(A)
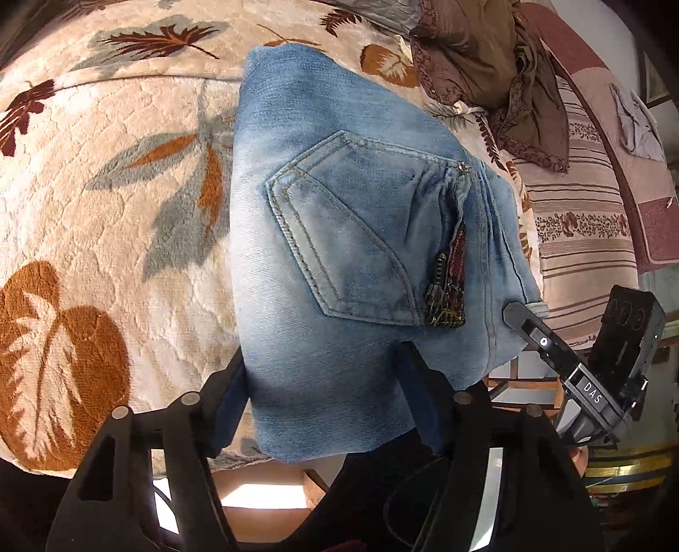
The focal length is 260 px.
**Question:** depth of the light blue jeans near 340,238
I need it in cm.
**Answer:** 11.0

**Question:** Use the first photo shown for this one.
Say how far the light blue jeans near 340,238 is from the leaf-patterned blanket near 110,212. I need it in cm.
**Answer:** 12.1

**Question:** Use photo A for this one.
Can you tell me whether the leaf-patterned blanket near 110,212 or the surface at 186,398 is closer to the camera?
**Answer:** surface at 186,398

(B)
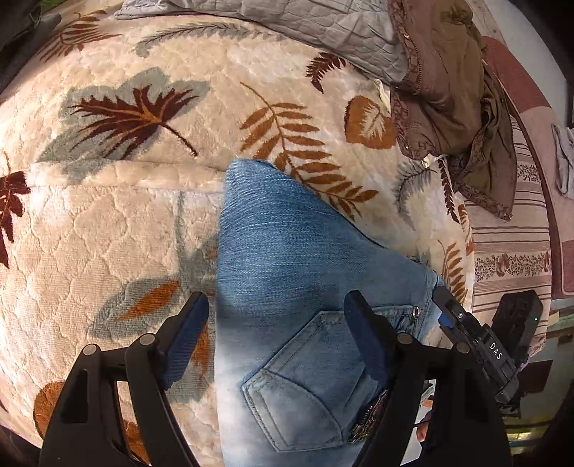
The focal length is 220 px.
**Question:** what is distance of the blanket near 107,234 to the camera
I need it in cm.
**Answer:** 11.5

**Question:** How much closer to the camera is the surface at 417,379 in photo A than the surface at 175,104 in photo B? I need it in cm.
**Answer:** 6.8

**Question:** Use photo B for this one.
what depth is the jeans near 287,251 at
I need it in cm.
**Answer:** 12.0

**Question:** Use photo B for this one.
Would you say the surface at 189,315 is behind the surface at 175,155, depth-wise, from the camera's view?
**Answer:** No.

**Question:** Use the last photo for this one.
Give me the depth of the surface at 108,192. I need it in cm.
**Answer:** 12.0

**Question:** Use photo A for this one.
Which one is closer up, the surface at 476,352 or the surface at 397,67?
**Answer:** surface at 476,352

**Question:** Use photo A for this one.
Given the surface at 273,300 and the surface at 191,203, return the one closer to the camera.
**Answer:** surface at 273,300

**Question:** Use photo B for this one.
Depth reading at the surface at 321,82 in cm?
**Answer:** 25.5

